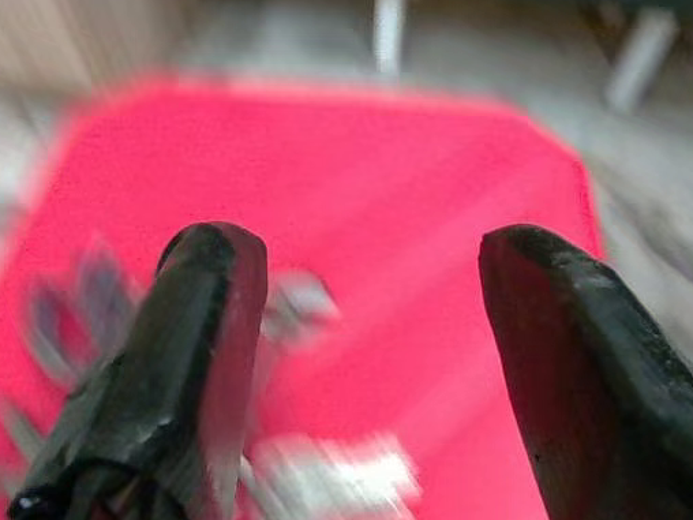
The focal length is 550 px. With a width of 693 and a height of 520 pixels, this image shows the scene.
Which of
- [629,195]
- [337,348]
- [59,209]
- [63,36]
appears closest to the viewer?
[337,348]

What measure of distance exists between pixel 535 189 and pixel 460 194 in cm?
3.7

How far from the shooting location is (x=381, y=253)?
244 mm

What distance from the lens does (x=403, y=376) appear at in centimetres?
21.2

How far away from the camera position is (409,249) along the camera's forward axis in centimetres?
24.6

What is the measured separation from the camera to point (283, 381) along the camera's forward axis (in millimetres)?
210

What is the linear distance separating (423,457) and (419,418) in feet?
0.047

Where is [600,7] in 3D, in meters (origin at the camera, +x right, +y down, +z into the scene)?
(0.338, -0.336, 0.729)

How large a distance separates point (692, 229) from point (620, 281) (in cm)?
87.1

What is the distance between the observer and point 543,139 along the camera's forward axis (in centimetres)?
28.4

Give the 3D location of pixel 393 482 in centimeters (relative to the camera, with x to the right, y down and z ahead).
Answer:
(1.6, 7.6, 18.9)

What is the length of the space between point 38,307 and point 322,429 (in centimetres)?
12.1

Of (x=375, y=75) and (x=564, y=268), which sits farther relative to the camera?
(x=375, y=75)

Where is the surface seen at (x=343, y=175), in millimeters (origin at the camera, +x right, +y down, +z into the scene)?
(-2, -42, 269)

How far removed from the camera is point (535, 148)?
0.920 feet

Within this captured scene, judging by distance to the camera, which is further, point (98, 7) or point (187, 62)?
point (187, 62)

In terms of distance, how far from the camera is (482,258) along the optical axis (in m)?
0.108

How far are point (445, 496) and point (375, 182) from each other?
144mm

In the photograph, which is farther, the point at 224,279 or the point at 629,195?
the point at 629,195

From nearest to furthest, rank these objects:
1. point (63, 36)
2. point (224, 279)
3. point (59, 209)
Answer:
point (224, 279)
point (59, 209)
point (63, 36)

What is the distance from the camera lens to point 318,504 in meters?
0.185

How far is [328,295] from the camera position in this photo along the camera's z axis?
232 millimetres

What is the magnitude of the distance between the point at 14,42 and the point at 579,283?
883 millimetres
